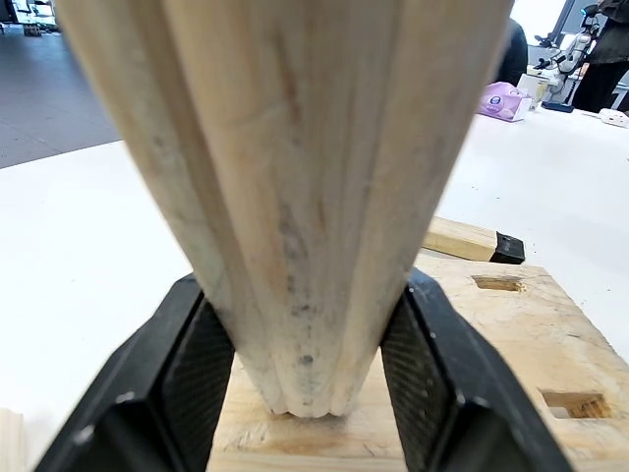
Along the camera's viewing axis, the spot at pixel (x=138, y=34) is 3.3 cm out.
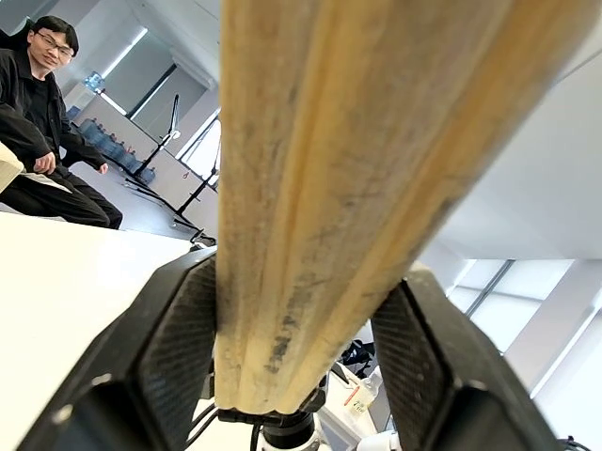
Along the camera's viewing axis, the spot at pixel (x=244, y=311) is 7.6 cm out.
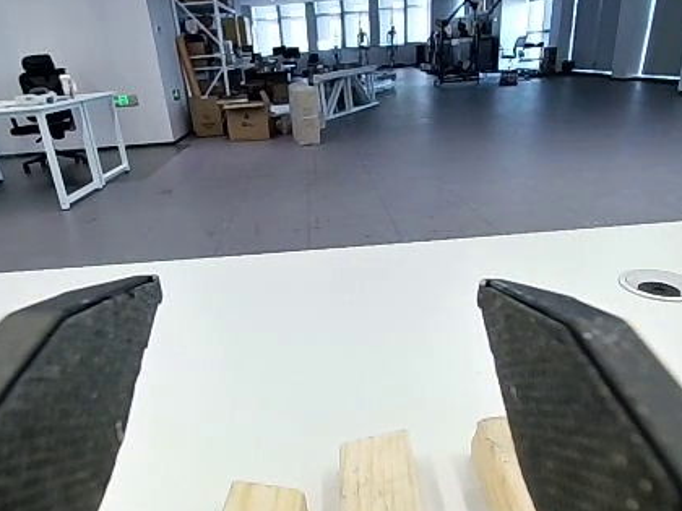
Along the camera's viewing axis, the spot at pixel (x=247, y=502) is 21.3 cm out.
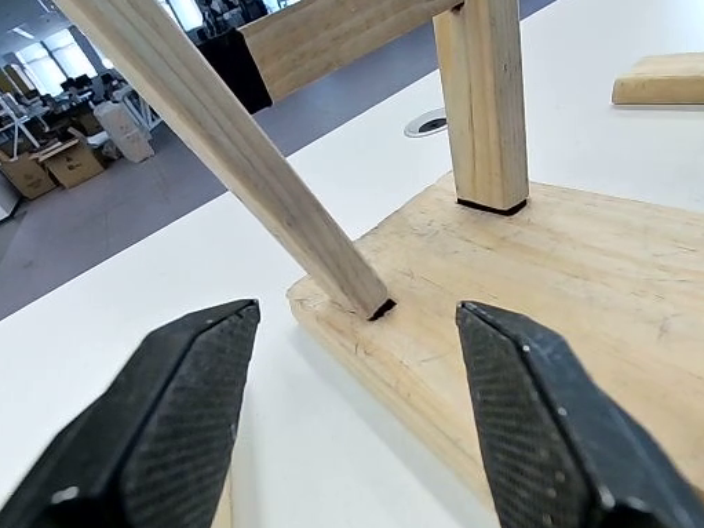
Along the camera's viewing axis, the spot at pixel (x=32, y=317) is 39.7 cm out.
